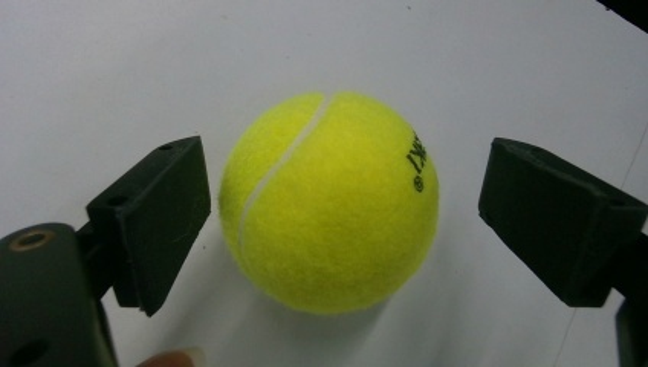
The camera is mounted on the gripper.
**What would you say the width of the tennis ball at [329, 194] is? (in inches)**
2

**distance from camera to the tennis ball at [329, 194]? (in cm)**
8

